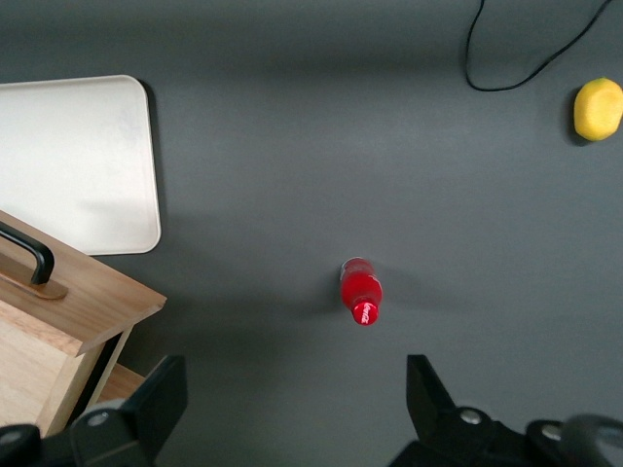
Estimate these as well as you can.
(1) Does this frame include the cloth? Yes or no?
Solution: No
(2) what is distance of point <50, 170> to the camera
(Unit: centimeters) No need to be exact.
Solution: 59 centimetres
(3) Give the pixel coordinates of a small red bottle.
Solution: <360, 289>
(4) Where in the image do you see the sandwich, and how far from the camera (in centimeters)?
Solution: No sandwich in view, so I can't say.
